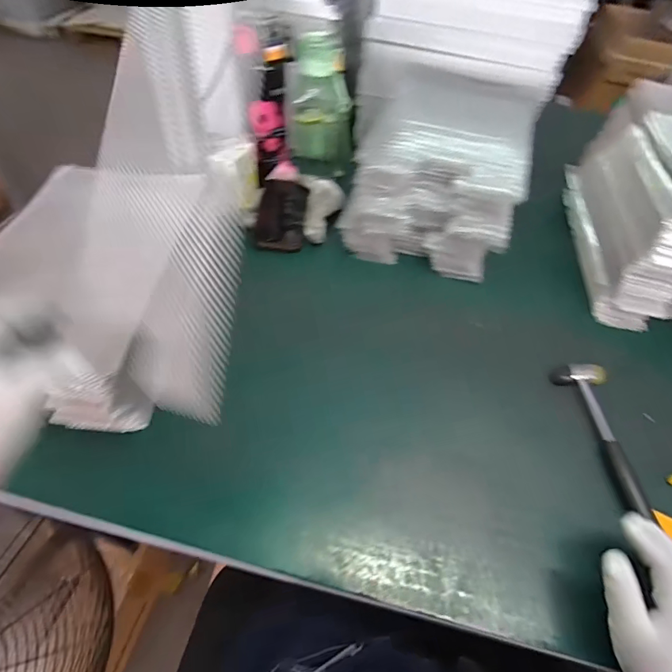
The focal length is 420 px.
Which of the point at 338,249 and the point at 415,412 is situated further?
the point at 338,249

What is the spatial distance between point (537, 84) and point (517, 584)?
78.4 centimetres

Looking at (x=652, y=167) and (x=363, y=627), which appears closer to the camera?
(x=363, y=627)

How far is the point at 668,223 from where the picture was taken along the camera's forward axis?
0.50 meters

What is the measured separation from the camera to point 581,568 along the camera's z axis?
412 mm

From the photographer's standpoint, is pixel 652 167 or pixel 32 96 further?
pixel 32 96

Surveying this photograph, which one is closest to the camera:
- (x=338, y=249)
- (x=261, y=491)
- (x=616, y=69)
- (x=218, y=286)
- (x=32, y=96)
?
(x=261, y=491)

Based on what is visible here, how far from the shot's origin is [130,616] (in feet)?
2.85

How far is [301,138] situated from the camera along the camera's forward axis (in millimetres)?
738

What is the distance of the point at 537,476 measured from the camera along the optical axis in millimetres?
495

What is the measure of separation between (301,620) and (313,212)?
1.841 ft

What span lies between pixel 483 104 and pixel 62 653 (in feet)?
3.55

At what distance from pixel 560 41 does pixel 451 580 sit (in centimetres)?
82.0

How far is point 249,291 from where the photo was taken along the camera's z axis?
0.60 meters

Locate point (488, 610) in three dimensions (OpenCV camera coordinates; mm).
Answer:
(138, 247, 377)

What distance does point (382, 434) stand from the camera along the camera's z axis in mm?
581

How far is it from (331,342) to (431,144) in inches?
11.75

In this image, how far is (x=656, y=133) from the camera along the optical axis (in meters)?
0.58

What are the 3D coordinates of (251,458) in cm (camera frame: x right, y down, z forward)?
(-10.9, 15.7, 53.6)

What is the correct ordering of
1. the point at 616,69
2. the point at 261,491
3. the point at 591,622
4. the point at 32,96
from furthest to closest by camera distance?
the point at 616,69 > the point at 32,96 > the point at 261,491 > the point at 591,622

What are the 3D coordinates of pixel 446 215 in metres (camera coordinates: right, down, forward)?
(0.154, -0.168, 0.583)

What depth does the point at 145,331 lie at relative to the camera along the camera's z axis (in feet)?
1.60

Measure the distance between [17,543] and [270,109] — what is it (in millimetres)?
792
